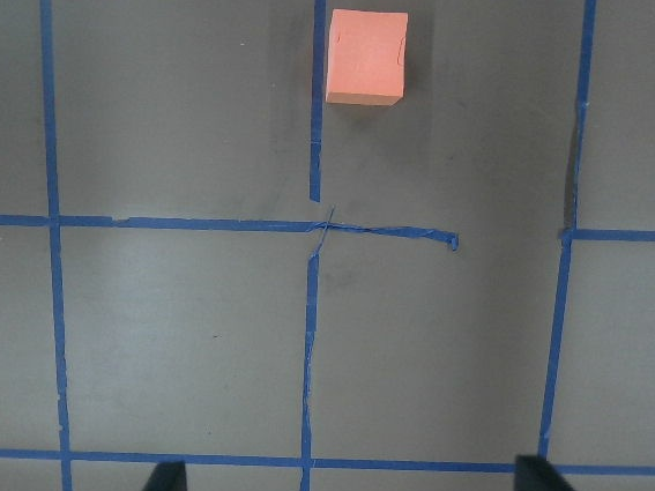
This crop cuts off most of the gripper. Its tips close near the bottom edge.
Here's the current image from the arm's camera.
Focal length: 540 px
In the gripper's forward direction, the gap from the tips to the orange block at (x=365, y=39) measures 28.0 cm.
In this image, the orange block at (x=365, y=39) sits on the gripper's right.
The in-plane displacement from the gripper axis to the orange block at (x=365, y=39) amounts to 3.1 cm right and 21.5 cm up.
